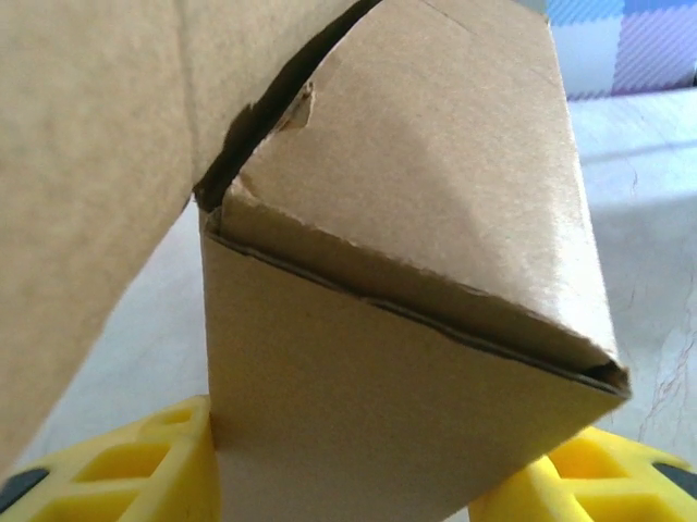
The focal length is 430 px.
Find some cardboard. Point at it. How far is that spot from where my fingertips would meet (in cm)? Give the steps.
Where the fingertips would meet: pixel (345, 423), depth ≈ 9.3 cm
Cardboard: pixel (410, 326), depth ≈ 4.7 cm
Forward = object depth - fingertip depth = 4.7 - 9.3 = -4.6 cm
Right of the fingertips ≈ 0.7 cm
Down from the fingertips ≈ -2.8 cm
Distance = √(forward² + right² + down²) = √((-4.6)² + 0.7² + (-2.8)²) = 5.4 cm
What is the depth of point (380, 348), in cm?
5.1
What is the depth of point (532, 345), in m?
0.046
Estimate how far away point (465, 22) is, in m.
0.093
